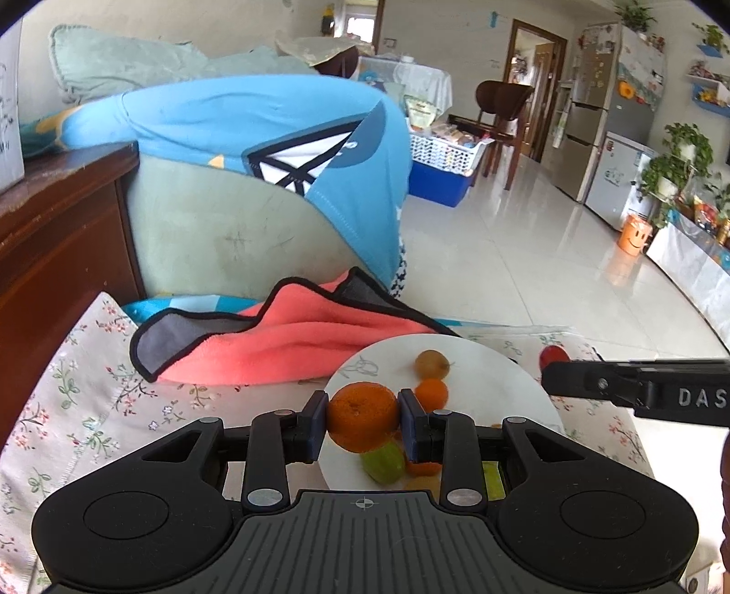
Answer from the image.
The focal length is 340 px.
(1) What's the camera depth reading for the spot at column 523, row 175? Answer in a sentence.
Solution: The z-distance from the camera to the spot at column 523, row 175 is 286 centimeters.
(2) What's the range from the camera to the spot at column 446, row 135? Answer in a sentence.
Solution: The range from the camera to the spot at column 446, row 135 is 145 centimeters.
(3) Estimate the distance from the camera to the spot at column 492, row 437. Answer in a sentence.
Solution: The estimated depth of the spot at column 492, row 437 from the camera is 9 centimeters.
(4) What depth would a depth sensor at the camera report for the spot at column 230, row 482? Answer in a sentence.
Solution: The distance from the camera to the spot at column 230, row 482 is 20 centimeters.
(5) How much distance separates the camera from the spot at column 567, row 476? Answer in a sentence.
Solution: From the lens, the spot at column 567, row 476 is about 6 centimeters away.
